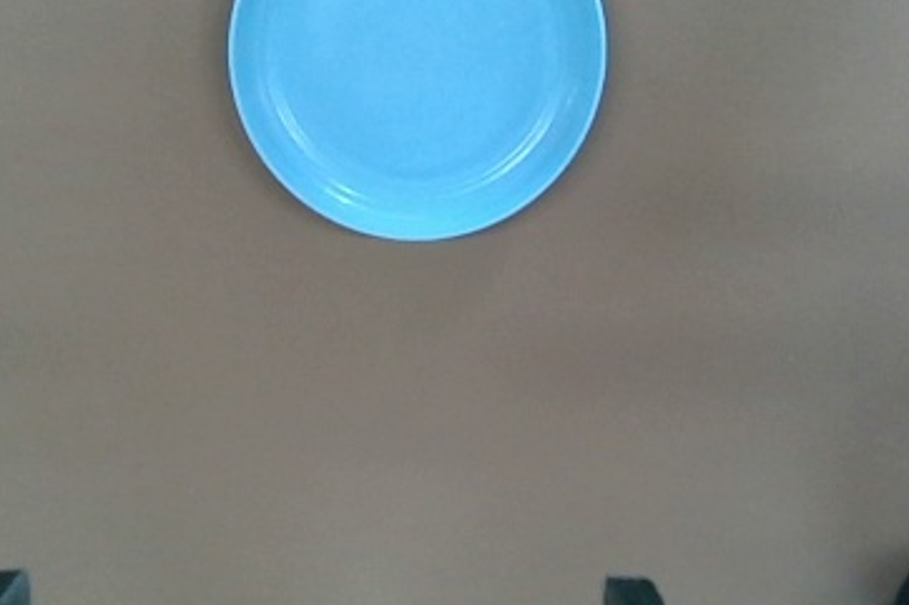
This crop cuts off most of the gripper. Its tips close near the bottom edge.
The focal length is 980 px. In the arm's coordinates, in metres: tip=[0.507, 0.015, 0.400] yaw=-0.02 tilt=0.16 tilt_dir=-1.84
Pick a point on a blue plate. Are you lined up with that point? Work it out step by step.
Blue plate: pixel (415, 51)
Where the gripper would land: (392, 161)
Error right in the picture ≈ 0.014 m
Error up in the picture ≈ 0.061 m
Picture right, in the arm's axes = (cos(yaw), sin(yaw)) = (cos(-0.02), sin(-0.02)) = (1.000, -0.020)
Picture up, in the arm's axes = (-sin(yaw), cos(yaw)) = (0.020, 1.000)
Move = error right × picture right + error up × picture up = 0.014 × (1.000, -0.020) + 0.061 × (0.020, 1.000) = (0.015, 0.061) m
Goal = tip + move = (0.507, 0.015) + (0.015, 0.061) = (0.522, 0.076) m
Length of the move = √(0.015² + 0.061²) = 0.063 m
Lined up (within 0.02 m)? 0.063 ≥ 0.02, so no
